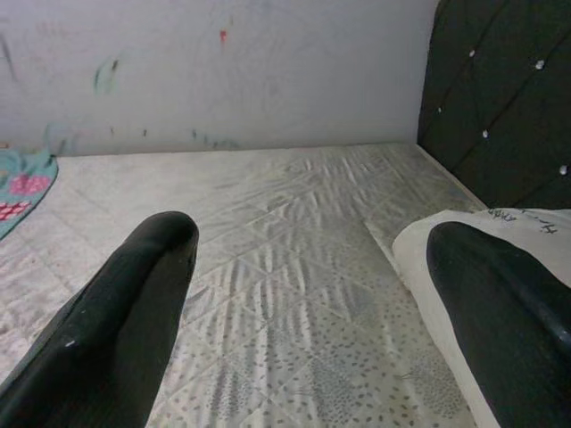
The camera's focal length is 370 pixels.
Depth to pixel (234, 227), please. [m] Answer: 0.887 meters
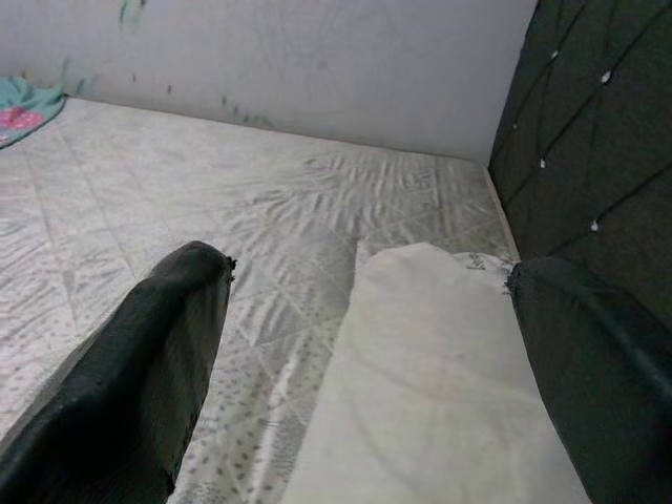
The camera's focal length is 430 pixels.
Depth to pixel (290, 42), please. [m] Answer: 1.224 meters
